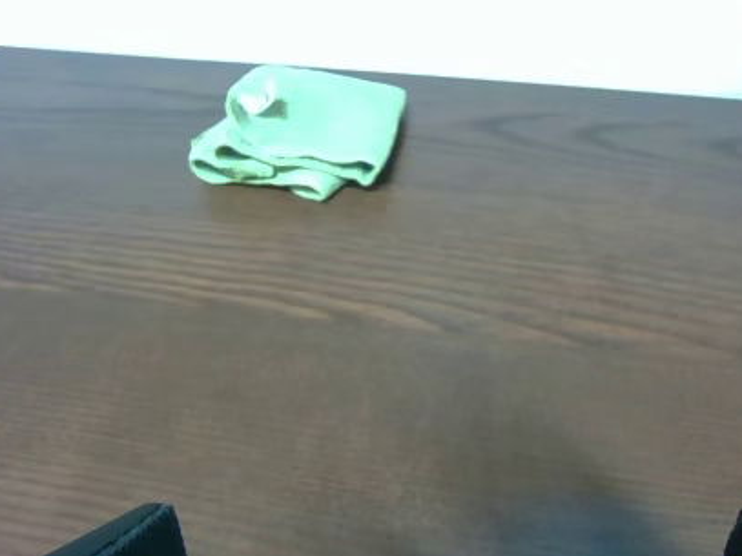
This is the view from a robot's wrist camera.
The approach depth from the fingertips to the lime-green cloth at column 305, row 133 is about 37 centimetres.
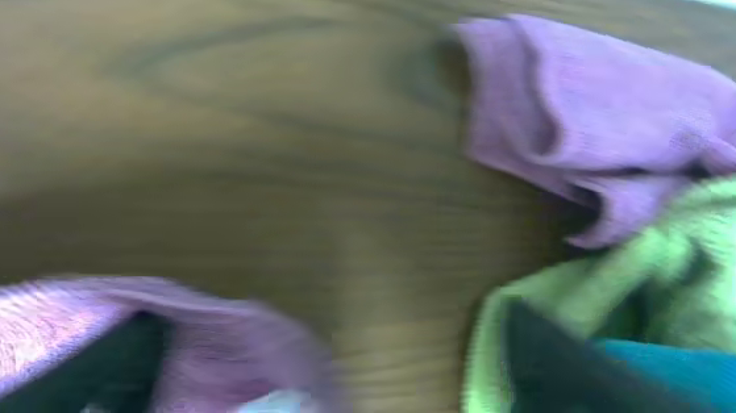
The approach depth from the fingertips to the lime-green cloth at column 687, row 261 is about 7 centimetres.
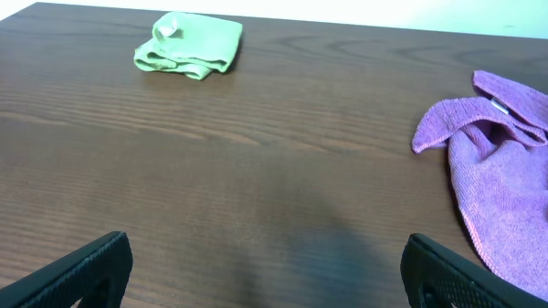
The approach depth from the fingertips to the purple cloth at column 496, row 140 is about 23 centimetres.
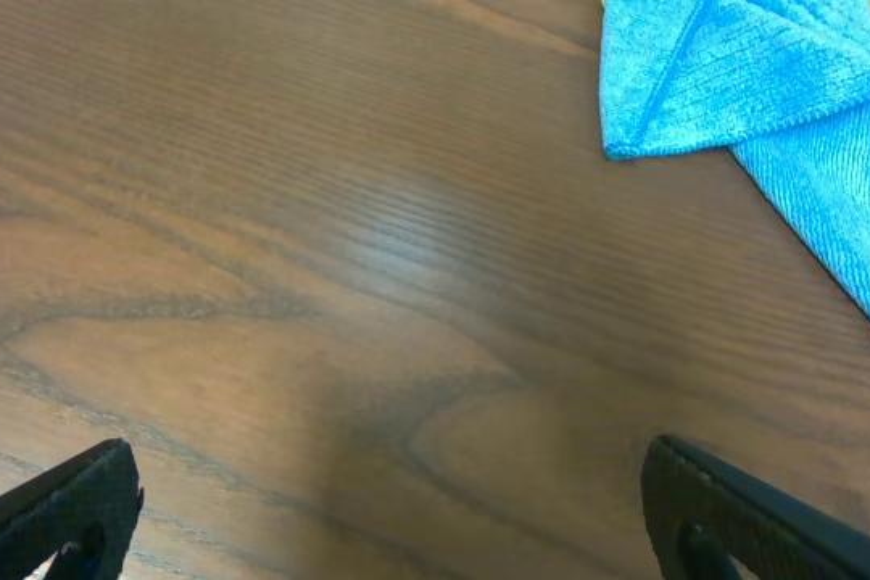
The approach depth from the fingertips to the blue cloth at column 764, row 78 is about 19 centimetres.
